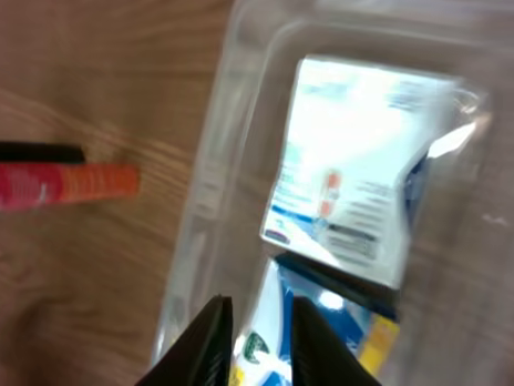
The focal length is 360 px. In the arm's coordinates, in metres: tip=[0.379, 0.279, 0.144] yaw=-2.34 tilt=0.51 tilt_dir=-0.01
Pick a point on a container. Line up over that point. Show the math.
Container: at (510, 40)
Spot straight below the gripper: (328, 236)
Gap right in the picture ~ 0.092 m
Gap up in the picture ~ 0.108 m
Picture right, in the arm's axes = (cos(yaw), sin(yaw)) = (cos(-2.34), sin(-2.34)) = (-0.696, -0.718)
Picture up, in the arm's axes = (-sin(yaw), cos(yaw)) = (0.718, -0.696)
Move = gap right * picture right + gap up * picture up = 0.092 * (-0.696, -0.718) + 0.108 * (0.718, -0.696) = (0.014, -0.141) m
Goal = tip + move = (0.379, 0.279) + (0.014, -0.141) = (0.393, 0.138) m
Length of the move = sqrt(0.014**2 + (-0.141)**2) = 0.142 m
Already lined up (within 0.02 m)? 0.142 >= 0.02, so no
